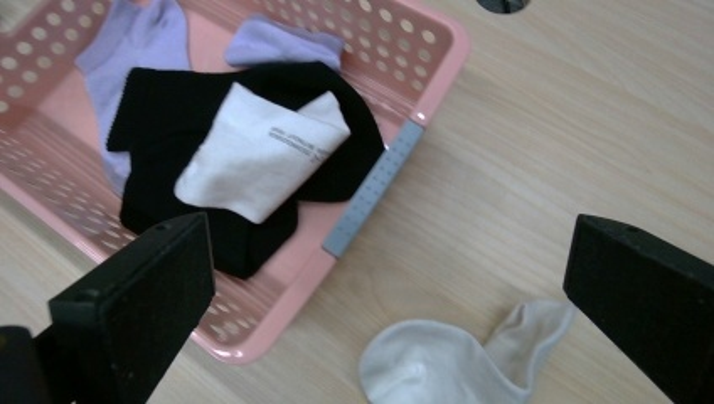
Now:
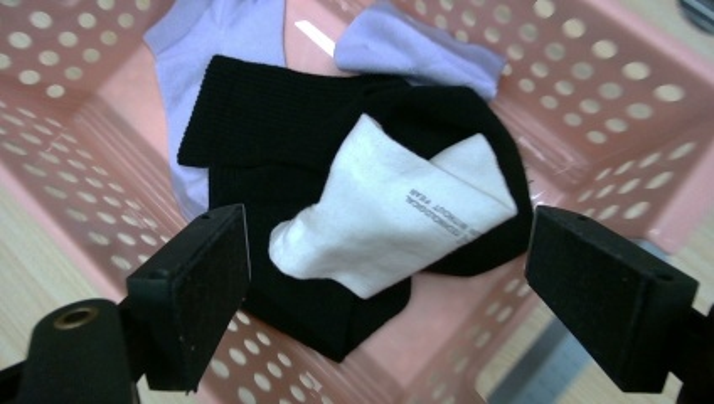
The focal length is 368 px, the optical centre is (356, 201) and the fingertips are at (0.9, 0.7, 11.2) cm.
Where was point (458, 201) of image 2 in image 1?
[305, 129]
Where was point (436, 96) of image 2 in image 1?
[294, 69]
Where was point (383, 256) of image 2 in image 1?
[259, 179]
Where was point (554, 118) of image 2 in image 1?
[390, 78]
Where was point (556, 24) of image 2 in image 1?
[355, 4]
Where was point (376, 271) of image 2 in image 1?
[258, 195]
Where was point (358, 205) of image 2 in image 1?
[233, 142]
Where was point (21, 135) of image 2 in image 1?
out of view
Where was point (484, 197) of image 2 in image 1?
[323, 125]
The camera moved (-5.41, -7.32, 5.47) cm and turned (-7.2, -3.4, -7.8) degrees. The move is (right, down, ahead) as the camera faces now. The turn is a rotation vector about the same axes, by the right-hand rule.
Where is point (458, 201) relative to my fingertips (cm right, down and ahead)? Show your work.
Same point in image 1: (305, 129)
Lens distortion: small
With the camera's turn undone = (305, 129) rotated by (7.2, 3.4, 7.8) degrees = (339, 75)
Parallax in y = 75 - 201 = -126 px
Pixels from centre = 75 - 201 = -126 px
Depth = (focal length · move down - pixels from centre · move ahead) / parallax = (368 · (-7.32) - (-126) · 5.47) / (-126) = (-2693.76 - (-689.22)) / (-126) = -2004.54 / (-126) = 15.9 cm
Right of the camera = (x - centre x) · depth / focal length = (458 - 356) · 15.9 / 368 = 4.4 cm
Down from the camera = (y - centre y) · depth / focal length = (201 - 201) · 15.9 / 368 = 0.0 cm
Offset = (right, down, depth) - fingertips = (4.4, 0.0, 15.9) - (0.9, 0.7, 11.2) = (3.5, -0.7, 4.7) cm
If I closed now, would that point be between the fingertips? no
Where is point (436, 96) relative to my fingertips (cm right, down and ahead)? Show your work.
Same point in image 1: (294, 69)
Lens distortion: small
With the camera's turn undone = (294, 69) rotated by (7.2, 3.4, 7.8) degrees = (336, 9)
Parallax in x = 336 - 436 = -100 px
Pixels from centre = 336 - 356 = -20 px
Depth = (focal length · move right - pixels from centre · move ahead) / parallax = (368 · (-5.41) - (-20) · 5.47) / (-100) = (-1990.88 - (-109.4)) / (-100) = -1881.48 / (-100) = 18.8 cm
Right of the camera = (x - centre x) · depth / focal length = (436 - 356) · 18.8 / 368 = 4.1 cm
Down from the camera = (y - centre y) · depth / focal length = (96 - 201) · 18.8 / 368 = -5.4 cm
Offset = (right, down, depth) - fingertips = (4.1, -5.4, 18.8) - (0.9, 0.7, 11.2) = (3.2, -6.1, 7.6) cm
If I closed now, would that point be between the fingertips? no
